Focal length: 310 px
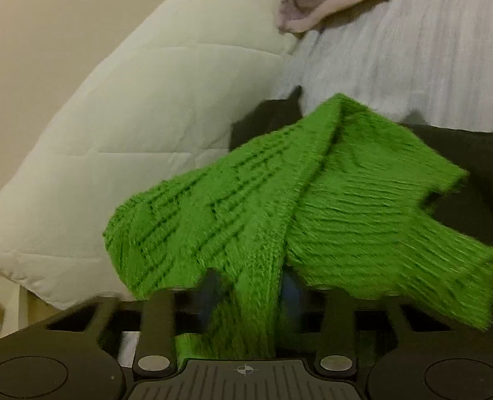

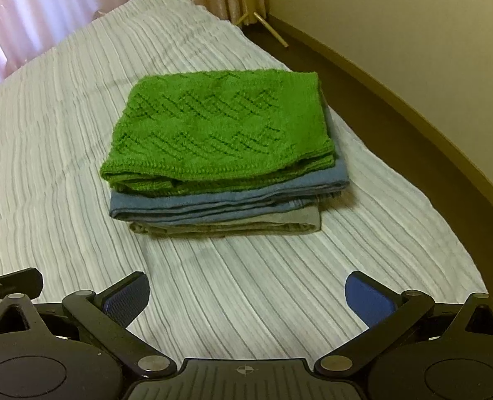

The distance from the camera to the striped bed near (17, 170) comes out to 578 millimeters.
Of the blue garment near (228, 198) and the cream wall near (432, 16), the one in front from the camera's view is the blue garment.
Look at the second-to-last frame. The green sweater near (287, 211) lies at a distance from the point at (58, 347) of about 126 millimeters.
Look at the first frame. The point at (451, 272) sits 118 millimeters from the camera.
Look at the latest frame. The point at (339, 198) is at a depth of 437 millimeters.
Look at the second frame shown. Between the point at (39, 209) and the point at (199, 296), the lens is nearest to the point at (199, 296).
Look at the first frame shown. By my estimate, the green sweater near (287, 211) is 162 millimeters from the camera.
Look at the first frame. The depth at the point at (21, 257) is 416 millimeters.
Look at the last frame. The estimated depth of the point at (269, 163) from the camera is 354 millimeters.
